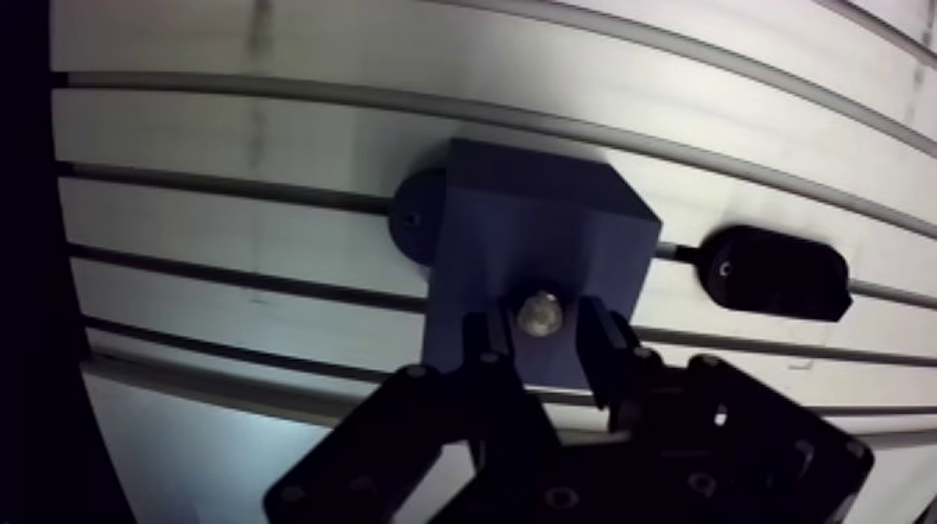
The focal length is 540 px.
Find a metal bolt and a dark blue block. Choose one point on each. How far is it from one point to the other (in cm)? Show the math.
Metal bolt: at (541, 310), depth ≈ 17.7 cm
Dark blue block: at (551, 226), depth ≈ 17.4 cm
Difference across the image ≈ 2.8 cm
Depth difference = 17.7 − 17.4 = 0.3 cm
Straight-line distance = √(difference across the image² + depth difference²) = √(2.8² + 0.3²) = 2.8 cm
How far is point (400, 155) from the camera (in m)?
0.235
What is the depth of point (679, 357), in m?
0.284
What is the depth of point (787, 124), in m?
0.221
